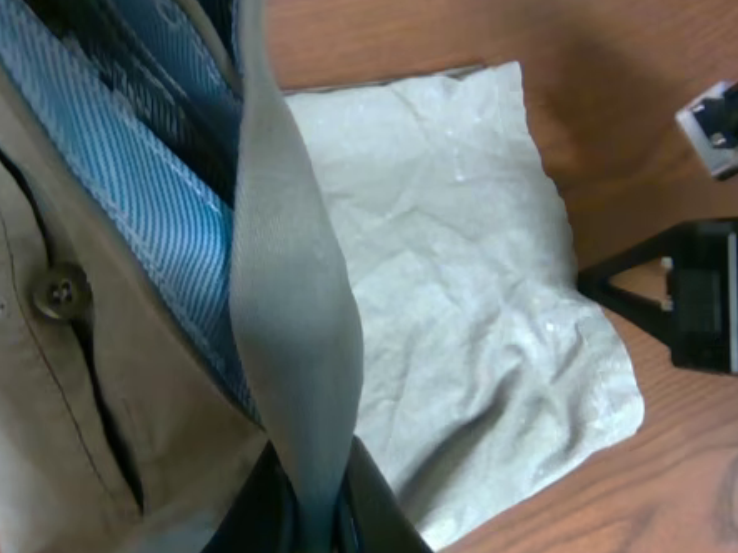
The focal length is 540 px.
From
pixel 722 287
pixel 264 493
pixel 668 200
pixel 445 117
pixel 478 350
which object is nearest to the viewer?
pixel 264 493

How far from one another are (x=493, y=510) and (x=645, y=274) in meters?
0.161

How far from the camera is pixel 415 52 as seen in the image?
35.8 centimetres

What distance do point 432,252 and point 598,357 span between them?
0.124 metres

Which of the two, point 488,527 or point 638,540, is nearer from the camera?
point 488,527

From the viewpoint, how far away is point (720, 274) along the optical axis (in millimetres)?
238

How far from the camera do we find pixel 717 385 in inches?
14.91

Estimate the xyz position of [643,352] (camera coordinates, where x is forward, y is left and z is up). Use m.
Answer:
(0.365, -0.175, -0.049)

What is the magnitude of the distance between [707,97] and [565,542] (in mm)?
243

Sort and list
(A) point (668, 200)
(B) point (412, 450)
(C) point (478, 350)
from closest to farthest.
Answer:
(B) point (412, 450) < (C) point (478, 350) < (A) point (668, 200)

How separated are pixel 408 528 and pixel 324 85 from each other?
30.5 centimetres

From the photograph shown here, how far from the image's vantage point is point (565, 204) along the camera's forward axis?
1.214ft

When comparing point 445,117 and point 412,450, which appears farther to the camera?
point 445,117

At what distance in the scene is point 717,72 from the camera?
1.473 ft

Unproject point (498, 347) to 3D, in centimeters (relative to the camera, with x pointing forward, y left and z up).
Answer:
(32.7, -7.5, -4.2)

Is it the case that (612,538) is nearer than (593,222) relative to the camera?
Yes

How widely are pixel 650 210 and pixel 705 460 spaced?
0.545 feet

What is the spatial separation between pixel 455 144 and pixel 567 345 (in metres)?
0.142

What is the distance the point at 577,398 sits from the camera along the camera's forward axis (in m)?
0.333

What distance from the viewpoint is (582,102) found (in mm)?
396

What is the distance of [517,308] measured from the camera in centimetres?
33.8

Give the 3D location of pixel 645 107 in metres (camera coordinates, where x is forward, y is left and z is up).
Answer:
(0.415, -0.202, 0.124)

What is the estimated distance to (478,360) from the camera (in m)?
0.321
